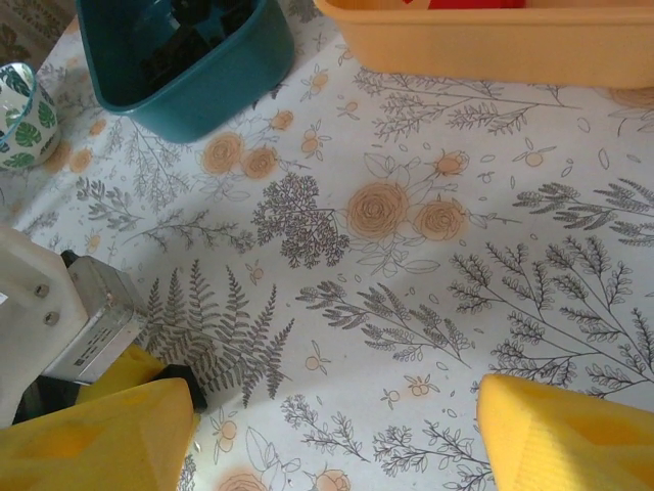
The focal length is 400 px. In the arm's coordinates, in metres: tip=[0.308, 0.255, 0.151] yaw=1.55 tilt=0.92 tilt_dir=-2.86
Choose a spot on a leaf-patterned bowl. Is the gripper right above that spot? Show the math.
Leaf-patterned bowl: at (28, 112)
Spot straight below the gripper: (426, 410)
Offset right in the image: about -0.323 m
Offset up in the image: about 0.260 m
Image right, in the arm's axes = (cos(yaw), sin(yaw)) = (cos(1.55), sin(1.55)) = (0.021, 1.000)
Image up, in the arm's axes = (-sin(yaw), cos(yaw)) = (-1.000, 0.021)
Move = offset right * image right + offset up * image up = -0.323 * (0.021, 1.000) + 0.260 * (-1.000, 0.021) = (-0.267, -0.318) m
New position = tip + move = (0.308, 0.255) + (-0.267, -0.318) = (0.041, -0.063) m
Distance to move = sqrt((-0.267)^2 + (-0.318)^2) = 0.415 m
Lined up (within 0.02 m)? 0.415 >= 0.02, so no
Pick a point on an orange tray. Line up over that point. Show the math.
Orange tray: at (596, 43)
Spot straight below the gripper: (426, 410)
Offset right in the image: about 0.111 m
Offset up in the image: about 0.163 m
Image right, in the arm's axes = (cos(yaw), sin(yaw)) = (cos(1.55), sin(1.55)) = (0.021, 1.000)
Image up, in the arm's axes = (-sin(yaw), cos(yaw)) = (-1.000, 0.021)
Move = offset right * image right + offset up * image up = 0.111 * (0.021, 1.000) + 0.163 * (-1.000, 0.021) = (-0.161, 0.114) m
New position = tip + move = (0.308, 0.255) + (-0.161, 0.114) = (0.147, 0.369) m
Distance to move = sqrt((-0.161)^2 + 0.114^2) = 0.197 m
Lined up before moving (within 0.02 m)? 0.197 >= 0.02, so no
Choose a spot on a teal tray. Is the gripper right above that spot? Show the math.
Teal tray: at (250, 61)
Spot straight below the gripper: (426, 410)
Offset right in the image: about -0.092 m
Offset up in the image: about 0.237 m
Image right, in the arm's axes = (cos(yaw), sin(yaw)) = (cos(1.55), sin(1.55)) = (0.021, 1.000)
Image up, in the arm's axes = (-sin(yaw), cos(yaw)) = (-1.000, 0.021)
Move = offset right * image right + offset up * image up = -0.092 * (0.021, 1.000) + 0.237 * (-1.000, 0.021) = (-0.239, -0.087) m
New position = tip + move = (0.308, 0.255) + (-0.239, -0.087) = (0.069, 0.168) m
Distance to move = sqrt((-0.239)^2 + (-0.087)^2) = 0.254 m
Lined up (within 0.02 m)? 0.254 >= 0.02, so no
